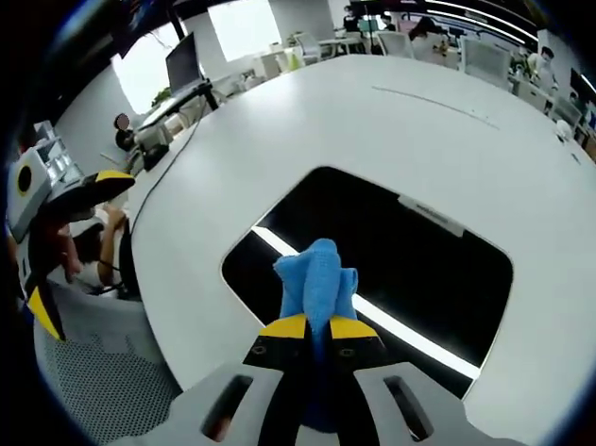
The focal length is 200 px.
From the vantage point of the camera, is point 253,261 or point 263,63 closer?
point 253,261

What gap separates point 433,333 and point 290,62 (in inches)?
172.64

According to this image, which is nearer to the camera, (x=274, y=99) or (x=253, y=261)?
(x=253, y=261)

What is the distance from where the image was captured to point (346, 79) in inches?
17.11

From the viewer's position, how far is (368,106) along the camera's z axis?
30.1 cm

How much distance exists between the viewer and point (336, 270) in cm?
11.2

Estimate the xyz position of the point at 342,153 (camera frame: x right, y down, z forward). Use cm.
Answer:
(5.4, -8.6, 23.1)

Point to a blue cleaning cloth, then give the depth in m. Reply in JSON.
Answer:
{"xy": [317, 281], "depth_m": 0.108}

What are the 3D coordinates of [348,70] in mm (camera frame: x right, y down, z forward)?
(160, -518, 511)

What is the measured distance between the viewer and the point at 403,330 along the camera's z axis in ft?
0.345

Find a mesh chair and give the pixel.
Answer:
[108,392]

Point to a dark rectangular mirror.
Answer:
[391,241]

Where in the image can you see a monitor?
(183, 62)

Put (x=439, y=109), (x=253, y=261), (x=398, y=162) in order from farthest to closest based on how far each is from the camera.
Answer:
(x=439, y=109) > (x=398, y=162) > (x=253, y=261)

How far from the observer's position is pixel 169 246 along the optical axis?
0.721ft

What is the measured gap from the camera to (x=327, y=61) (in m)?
0.694

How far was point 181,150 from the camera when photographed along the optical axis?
1.354 feet

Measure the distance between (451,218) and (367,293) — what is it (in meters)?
0.106

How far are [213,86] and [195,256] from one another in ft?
7.398

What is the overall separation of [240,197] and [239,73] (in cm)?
518.3

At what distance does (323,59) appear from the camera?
2.548 m
